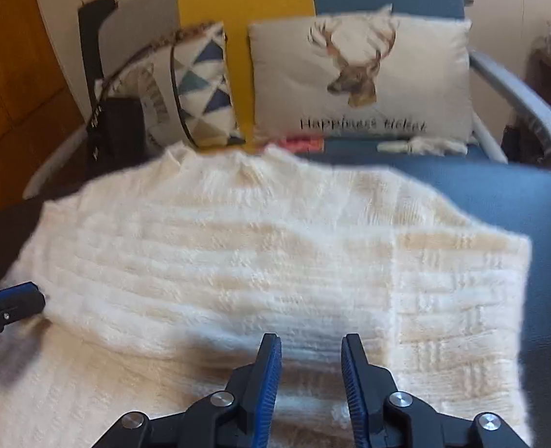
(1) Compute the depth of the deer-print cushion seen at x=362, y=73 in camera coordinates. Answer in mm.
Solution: 539
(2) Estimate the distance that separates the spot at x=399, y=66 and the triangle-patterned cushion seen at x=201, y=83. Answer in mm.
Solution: 447
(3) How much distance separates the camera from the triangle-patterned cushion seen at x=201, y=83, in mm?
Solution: 653
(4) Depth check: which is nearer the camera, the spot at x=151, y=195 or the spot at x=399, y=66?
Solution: spot at x=151, y=195
